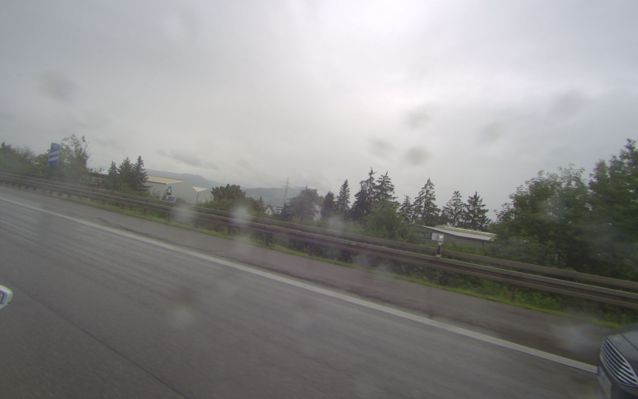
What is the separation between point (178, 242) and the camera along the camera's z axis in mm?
9593

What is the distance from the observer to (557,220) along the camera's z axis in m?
12.4

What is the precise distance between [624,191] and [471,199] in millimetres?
70045

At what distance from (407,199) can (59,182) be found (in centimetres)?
6018

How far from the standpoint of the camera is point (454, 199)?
255 feet

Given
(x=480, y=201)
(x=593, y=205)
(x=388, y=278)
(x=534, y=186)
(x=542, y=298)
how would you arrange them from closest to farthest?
(x=388, y=278) < (x=542, y=298) < (x=593, y=205) < (x=534, y=186) < (x=480, y=201)

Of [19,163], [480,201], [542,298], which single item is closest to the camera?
[542,298]

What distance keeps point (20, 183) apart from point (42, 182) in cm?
120

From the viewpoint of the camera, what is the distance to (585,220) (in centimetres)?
1182

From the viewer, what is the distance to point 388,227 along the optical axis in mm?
15094

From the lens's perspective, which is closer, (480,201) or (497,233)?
(497,233)

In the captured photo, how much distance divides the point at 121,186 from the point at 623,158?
2951 centimetres

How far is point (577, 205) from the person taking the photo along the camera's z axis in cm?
1233

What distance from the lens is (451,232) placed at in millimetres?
49926

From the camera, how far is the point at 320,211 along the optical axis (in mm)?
75547

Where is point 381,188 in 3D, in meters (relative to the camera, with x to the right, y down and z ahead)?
(12.61, -4.03, 68.07)

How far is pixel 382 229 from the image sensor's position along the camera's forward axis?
14766mm

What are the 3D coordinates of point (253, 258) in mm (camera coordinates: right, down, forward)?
(-1779, 1274, 8750)

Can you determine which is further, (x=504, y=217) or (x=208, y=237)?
(x=504, y=217)

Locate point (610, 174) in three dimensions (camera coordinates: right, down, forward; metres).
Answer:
(12.30, -1.38, 13.92)

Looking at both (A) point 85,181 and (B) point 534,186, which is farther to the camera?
(A) point 85,181

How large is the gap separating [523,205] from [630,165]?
364 centimetres

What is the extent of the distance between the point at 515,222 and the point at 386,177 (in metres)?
54.1
